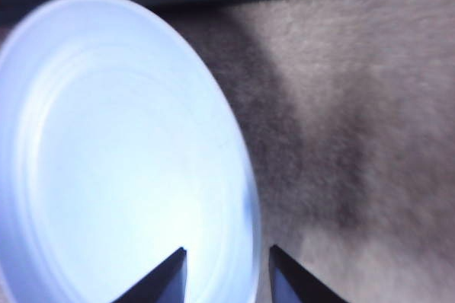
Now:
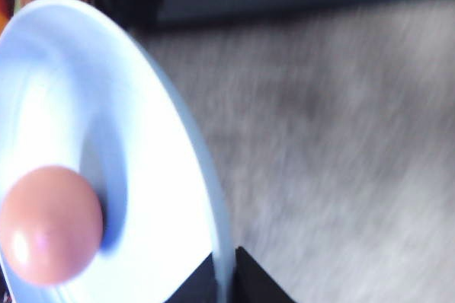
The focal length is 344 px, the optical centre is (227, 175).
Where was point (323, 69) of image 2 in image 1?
[215, 64]
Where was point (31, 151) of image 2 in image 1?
out of view
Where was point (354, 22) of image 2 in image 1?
[242, 10]
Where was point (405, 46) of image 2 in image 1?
[294, 35]
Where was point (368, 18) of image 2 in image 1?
[256, 5]
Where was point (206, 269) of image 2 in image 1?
on the gripper
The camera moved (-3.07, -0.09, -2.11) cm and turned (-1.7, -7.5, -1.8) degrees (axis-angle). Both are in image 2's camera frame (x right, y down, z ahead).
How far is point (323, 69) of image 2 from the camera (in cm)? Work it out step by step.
In image 1: (215, 64)
Lens distortion: small
Corrected for the turn = (215, 64) rotated by (1.7, 7.5, 1.8) degrees = (264, 52)
Shift in x = 264 - 323 = -59 px
Pixels from centre = 264 - 227 = 37 px
Depth = (focal length × move right - pixels from centre × move ahead) / shift = (344 × (-3.07) - 37 × (-2.11)) / (-59) = (-1056.08 - (-78.07)) / (-59) = -978.01 / (-59) = 16.6 cm
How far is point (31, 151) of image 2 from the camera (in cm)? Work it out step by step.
In image 1: out of view, so can't triangulate
Depth by eye ≈ 19.8 cm
